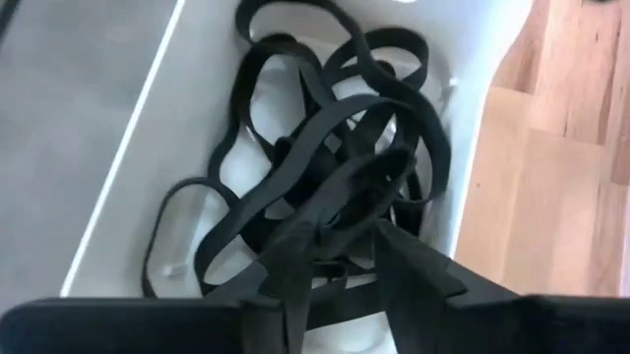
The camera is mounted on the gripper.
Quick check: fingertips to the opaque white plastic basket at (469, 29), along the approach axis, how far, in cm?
7.5cm
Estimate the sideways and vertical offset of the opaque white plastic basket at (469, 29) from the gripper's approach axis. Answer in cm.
Right 6.4cm, then up 7.2cm
